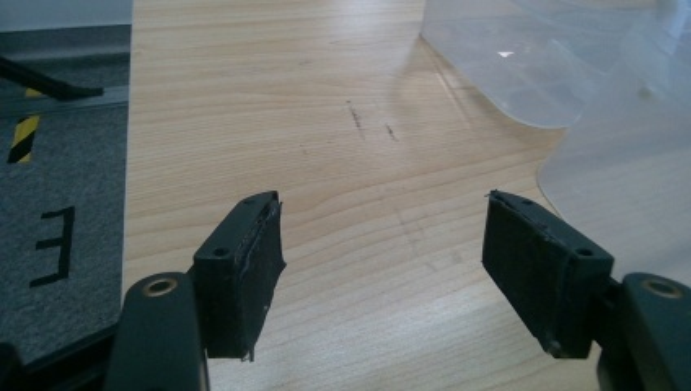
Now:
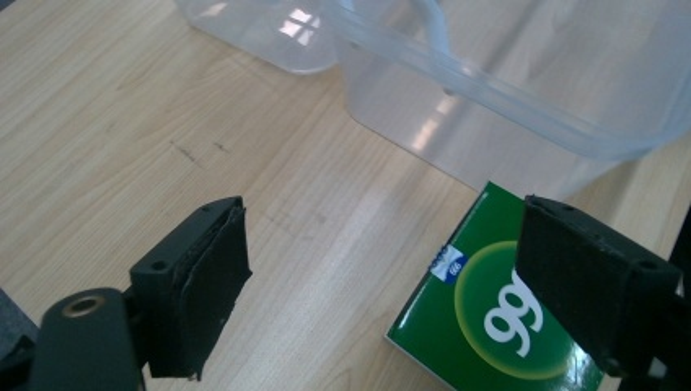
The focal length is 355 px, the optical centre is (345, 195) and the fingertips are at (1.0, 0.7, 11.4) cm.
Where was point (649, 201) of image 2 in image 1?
out of view
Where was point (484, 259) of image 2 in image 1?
out of view
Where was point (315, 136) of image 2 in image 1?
[490, 179]
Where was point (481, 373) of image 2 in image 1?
out of view
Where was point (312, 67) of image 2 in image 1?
[529, 120]
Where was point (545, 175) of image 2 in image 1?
out of view
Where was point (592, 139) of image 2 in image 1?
out of view
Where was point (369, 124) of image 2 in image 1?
[555, 204]
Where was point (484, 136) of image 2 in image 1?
out of view
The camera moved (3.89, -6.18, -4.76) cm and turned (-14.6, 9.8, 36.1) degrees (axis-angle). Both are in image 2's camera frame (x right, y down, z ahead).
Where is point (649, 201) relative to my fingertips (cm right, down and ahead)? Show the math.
Match in image 1: out of view, so can't triangulate
Depth ≈ 24.1 cm
Right of the camera ≈ 20.9 cm
Down from the camera ≈ 0.4 cm
Offset = (right, down, depth) − fingertips = (20.9, 0.4, 24.1) − (1.0, 0.7, 11.4) = (19.9, -0.3, 12.7) cm
Between the fingers? no
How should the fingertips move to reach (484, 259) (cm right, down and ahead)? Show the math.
Match in image 1: out of view, so can't triangulate
Depth ≈ 15.3 cm
Right of the camera = (x − centre x) × depth ÷ focal length = (484 − 345) × 15.3 ÷ 355 = 6.0 cm
Down from the camera = (y − centre y) × depth ÷ focal length = (259 − 195) × 15.3 ÷ 355 = 2.8 cm
Offset = (right, down, depth) − fingertips = (6.0, 2.8, 15.3) − (1.0, 0.7, 11.4) = (5.0, 2.1, 3.9) cm
Between the fingers? no
